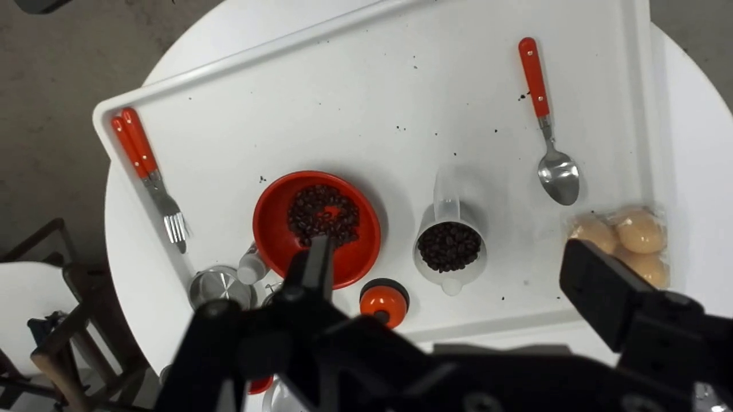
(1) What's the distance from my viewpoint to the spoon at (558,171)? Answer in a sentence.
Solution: The spoon at (558,171) is at a depth of 487mm.
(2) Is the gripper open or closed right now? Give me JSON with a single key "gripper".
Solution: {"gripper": "open"}
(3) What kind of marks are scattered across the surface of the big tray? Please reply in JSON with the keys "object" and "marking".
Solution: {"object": "tray", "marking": "small dark specks"}
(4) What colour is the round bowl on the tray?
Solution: The bowl is red.
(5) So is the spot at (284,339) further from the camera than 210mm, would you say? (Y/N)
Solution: N
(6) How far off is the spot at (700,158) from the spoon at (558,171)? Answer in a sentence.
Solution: The 3D distance between the spoon at (558,171) and the spot at (700,158) comes to 164mm.
